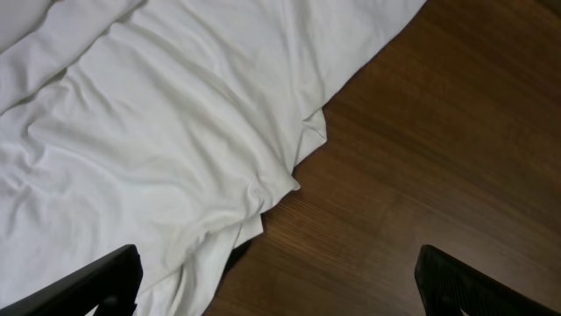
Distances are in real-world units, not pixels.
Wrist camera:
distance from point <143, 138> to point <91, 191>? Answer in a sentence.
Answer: The distance is about 6.2 cm.
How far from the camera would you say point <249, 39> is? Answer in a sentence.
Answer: The depth is 25.9 cm.
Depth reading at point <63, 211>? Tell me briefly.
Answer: Estimated at 22.6 cm.
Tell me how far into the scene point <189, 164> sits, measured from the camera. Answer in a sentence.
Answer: The depth is 22.5 cm.
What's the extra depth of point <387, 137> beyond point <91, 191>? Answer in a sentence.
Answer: My estimate is 6.4 cm.
